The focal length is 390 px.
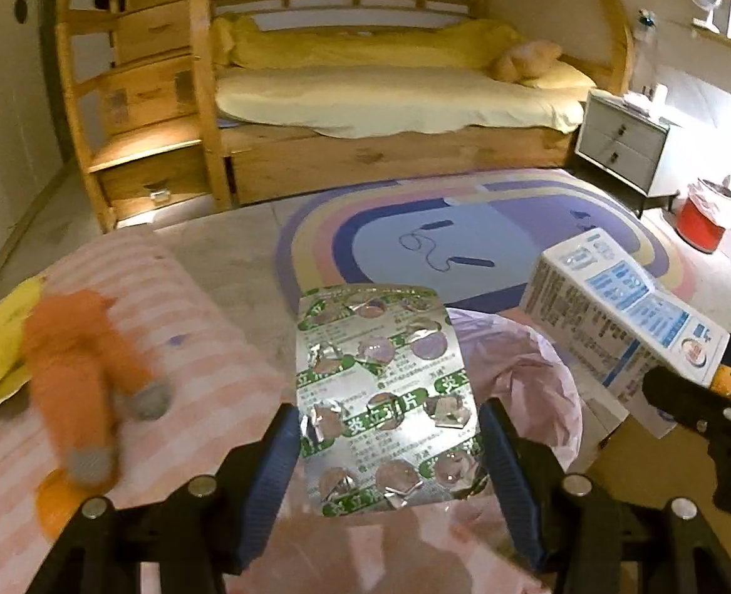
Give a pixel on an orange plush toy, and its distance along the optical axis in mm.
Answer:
(77, 359), 178 mm

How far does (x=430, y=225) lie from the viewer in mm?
1150

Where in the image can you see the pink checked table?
(203, 334)

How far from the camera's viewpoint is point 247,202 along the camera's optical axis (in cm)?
124.3

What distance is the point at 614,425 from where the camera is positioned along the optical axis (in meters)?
0.63

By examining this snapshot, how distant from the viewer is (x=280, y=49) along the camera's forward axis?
5.668ft

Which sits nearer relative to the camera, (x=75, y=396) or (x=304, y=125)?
(x=75, y=396)

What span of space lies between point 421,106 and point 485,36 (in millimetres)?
1505

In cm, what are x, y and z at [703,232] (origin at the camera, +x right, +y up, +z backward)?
(137.9, 29.3, -111.7)

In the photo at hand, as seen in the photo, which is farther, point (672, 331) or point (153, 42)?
point (153, 42)

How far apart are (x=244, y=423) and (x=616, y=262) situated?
0.22 meters

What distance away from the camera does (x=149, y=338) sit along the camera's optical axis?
239 mm

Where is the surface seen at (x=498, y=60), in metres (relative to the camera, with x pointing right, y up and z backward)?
(0.693, 1.291, -1.712)

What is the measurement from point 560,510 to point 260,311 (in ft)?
2.79

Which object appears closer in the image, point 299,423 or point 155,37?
point 299,423

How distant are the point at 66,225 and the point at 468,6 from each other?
286.8cm

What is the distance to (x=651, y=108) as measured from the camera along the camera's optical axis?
1.22 metres

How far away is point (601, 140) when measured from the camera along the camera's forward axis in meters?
1.35

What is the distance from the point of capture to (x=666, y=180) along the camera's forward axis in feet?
3.96
